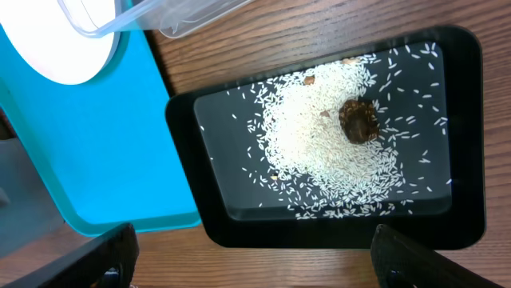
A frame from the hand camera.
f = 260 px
Align with the black tray at (444,225): left or right? Format: JSON

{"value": "right"}

The black tray at (444,225) — how far ahead of the fingertips along the approach axis? Answer in cm. Format: JSON

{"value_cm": 12.0}

Up or down, going by the wrist camera, to point the end effector at the white plate at (68,57)? Format: JSON

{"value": "up"}

Does the end effector need a leftward or rightward shift to align with the white plate at (68,57)? Format: JSON

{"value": "left"}

Advance the TCP 60 centimeters along its approach direction: would it remain short of the white plate at (68,57)? Format: JSON

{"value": false}

